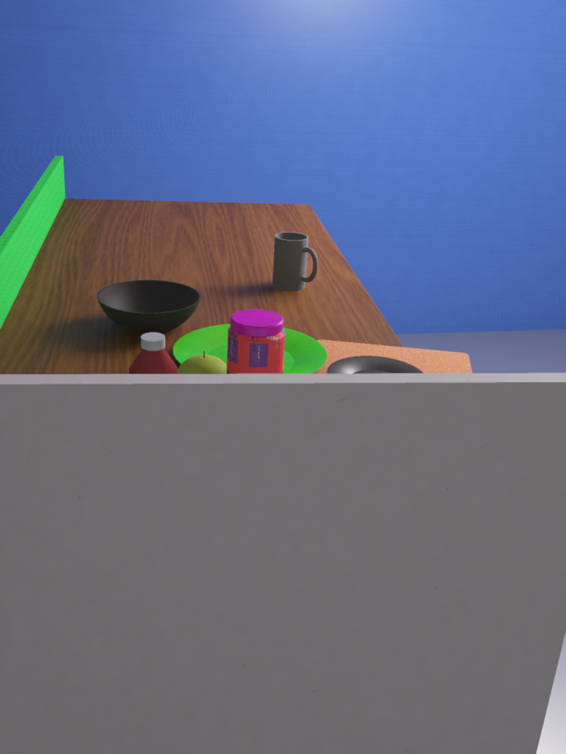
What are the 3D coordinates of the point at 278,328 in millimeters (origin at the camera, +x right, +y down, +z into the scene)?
(-6, -63, 1108)

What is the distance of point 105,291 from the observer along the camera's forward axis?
58.58 inches

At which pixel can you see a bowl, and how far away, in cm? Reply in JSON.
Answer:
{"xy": [149, 302], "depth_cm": 153.8}

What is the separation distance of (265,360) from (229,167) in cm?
255.3

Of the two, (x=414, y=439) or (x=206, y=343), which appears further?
(x=206, y=343)

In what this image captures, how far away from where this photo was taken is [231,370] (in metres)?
1.13

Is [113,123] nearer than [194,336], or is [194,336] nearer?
[194,336]

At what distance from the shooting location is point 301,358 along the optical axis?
4.475ft

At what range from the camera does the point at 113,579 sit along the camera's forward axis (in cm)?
79.3

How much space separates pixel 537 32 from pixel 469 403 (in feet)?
10.73

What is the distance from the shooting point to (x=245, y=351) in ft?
3.62

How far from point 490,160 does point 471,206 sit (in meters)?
0.21

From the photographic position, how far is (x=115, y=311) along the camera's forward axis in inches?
54.97

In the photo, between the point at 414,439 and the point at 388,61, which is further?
the point at 388,61

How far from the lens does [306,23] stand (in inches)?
131.44

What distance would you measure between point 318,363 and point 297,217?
3.413ft

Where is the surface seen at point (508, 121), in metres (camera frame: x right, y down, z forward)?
(0.980, -1.111, 3.677)

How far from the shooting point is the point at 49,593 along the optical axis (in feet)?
2.59
